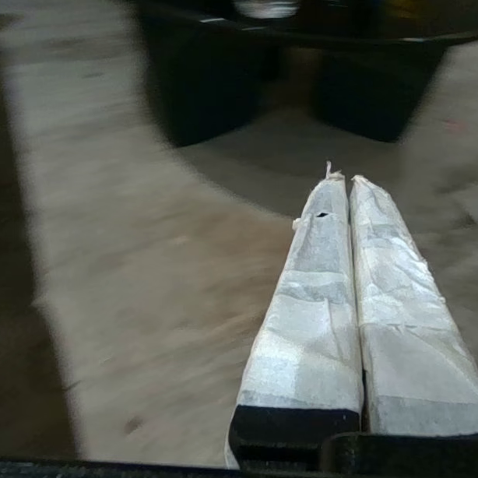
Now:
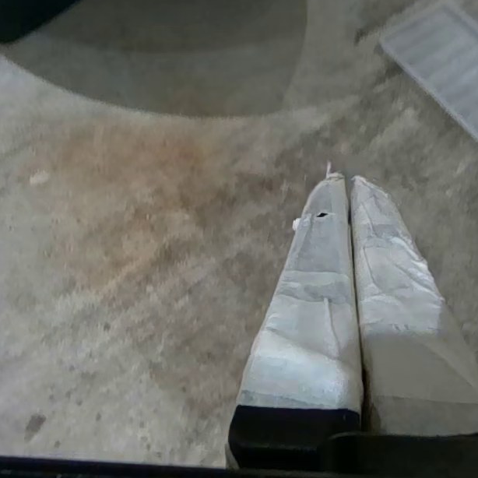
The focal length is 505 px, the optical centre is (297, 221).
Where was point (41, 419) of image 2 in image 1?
[139, 421]
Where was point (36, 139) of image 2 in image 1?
[184, 213]
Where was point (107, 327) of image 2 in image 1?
[208, 361]
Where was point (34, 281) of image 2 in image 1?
[159, 312]
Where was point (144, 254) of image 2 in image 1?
[248, 312]
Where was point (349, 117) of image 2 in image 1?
[429, 247]
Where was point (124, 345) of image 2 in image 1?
[219, 378]
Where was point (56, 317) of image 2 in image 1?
[169, 343]
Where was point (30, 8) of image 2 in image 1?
[203, 127]
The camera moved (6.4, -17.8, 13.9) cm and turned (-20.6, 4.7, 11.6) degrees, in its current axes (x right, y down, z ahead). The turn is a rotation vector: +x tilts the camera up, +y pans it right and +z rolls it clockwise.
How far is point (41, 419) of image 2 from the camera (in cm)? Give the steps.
Match in image 1: (139, 421)
Lens distortion: small
With the camera's turn undone = (139, 421) rotated by (20.6, -4.7, -11.6) degrees = (131, 263)
Parallax in y = 263 - 419 = -156 px
Pixels from centre = 263 - 221 = 42 px
Depth = (focal length * move down - pixels from centre * move ahead) / parallax = (505 * (-17.8) - 42 * 13.9) / (-156) = (-8989 - 583.8) / (-156) = -9572.8 / (-156) = 61.4 cm
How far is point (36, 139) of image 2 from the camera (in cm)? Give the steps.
Match in image 1: (184, 213)
Lens distortion: small
With the camera's turn undone = (184, 213) rotated by (20.6, -4.7, -11.6) degrees = (112, 51)
Parallax in y = 51 - 139 = -88 px
Pixels from centre = 51 - 221 = -170 px
Depth = (focal length * move down - pixels from centre * move ahead) / parallax = (505 * (-17.8) - (-170) * 13.9) / (-88) = (-8989 - (-2363)) / (-88) = -6626 / (-88) = 75.3 cm
